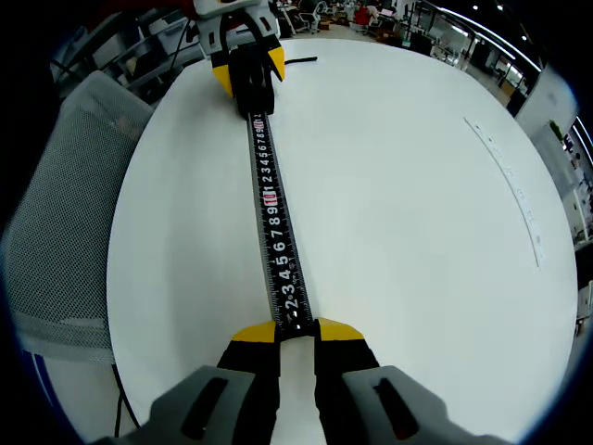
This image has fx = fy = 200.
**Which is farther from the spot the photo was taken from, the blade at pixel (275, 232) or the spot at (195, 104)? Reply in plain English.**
Looking at the blade at pixel (275, 232) and the spot at (195, 104), the one further back is the spot at (195, 104).

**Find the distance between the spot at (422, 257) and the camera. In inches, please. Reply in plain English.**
In camera coordinates, the spot at (422, 257) has a depth of 5.4 in.

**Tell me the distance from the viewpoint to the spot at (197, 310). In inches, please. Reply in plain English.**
The range from the camera to the spot at (197, 310) is 5.0 in.

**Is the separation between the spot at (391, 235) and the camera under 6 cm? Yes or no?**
No.

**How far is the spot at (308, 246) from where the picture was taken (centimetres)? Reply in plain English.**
The camera is separated from the spot at (308, 246) by 14.4 cm.

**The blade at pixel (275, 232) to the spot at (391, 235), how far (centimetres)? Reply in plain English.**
The distance of the blade at pixel (275, 232) from the spot at (391, 235) is about 9.1 cm.

